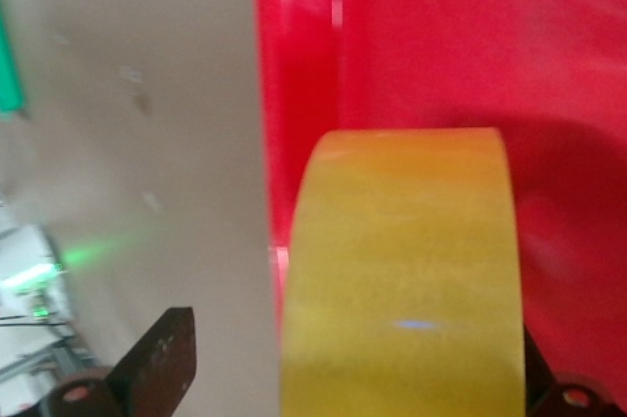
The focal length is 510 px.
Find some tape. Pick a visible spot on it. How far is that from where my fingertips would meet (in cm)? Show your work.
Where the fingertips would meet: at (349, 323), depth ≈ 16.4 cm
Tape: at (405, 281), depth ≈ 11.9 cm
Ahead = object depth − fingertip depth = 11.9 − 16.4 = -4.5 cm
Right of the fingertips ≈ 1.6 cm
Down from the fingertips ≈ -2.6 cm
Straight-line distance = √(ahead² + right² + down²) = √((-4.5)² + 1.6² + (-2.6)²) = 5.4 cm
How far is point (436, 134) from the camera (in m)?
0.16
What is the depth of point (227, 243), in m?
0.39
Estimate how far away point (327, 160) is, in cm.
15.1
